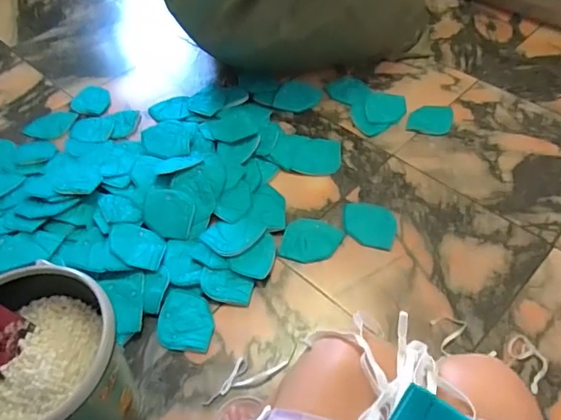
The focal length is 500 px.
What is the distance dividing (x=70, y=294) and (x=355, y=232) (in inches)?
22.30

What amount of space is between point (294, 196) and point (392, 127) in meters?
0.337

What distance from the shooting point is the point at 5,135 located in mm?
1336

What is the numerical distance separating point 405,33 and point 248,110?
0.502 metres

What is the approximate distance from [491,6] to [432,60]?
1.257 feet

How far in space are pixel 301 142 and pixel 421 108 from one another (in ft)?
1.105

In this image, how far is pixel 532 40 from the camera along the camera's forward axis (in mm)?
1474

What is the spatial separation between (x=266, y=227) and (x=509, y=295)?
0.497 metres

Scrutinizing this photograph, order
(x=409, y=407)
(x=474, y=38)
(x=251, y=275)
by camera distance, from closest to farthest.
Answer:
(x=409, y=407) < (x=251, y=275) < (x=474, y=38)

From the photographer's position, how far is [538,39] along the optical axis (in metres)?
1.472

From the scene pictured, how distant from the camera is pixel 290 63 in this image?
133.7 cm

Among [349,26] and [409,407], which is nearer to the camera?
[409,407]

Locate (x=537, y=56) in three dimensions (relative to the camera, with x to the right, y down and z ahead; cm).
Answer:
(73.4, -44.0, 143.9)

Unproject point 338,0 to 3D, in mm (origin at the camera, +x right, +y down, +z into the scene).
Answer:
(143, -516, 1237)

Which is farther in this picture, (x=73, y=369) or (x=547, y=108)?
(x=547, y=108)

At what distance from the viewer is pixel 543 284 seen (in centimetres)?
96.9

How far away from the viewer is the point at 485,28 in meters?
1.526

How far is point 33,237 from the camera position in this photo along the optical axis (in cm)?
103.2

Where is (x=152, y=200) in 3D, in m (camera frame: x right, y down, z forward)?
(-0.283, -0.020, 1.110)

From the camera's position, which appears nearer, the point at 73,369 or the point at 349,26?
the point at 73,369

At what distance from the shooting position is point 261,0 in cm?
118.0

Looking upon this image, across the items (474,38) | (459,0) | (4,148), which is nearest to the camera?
(4,148)

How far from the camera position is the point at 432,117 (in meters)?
1.284
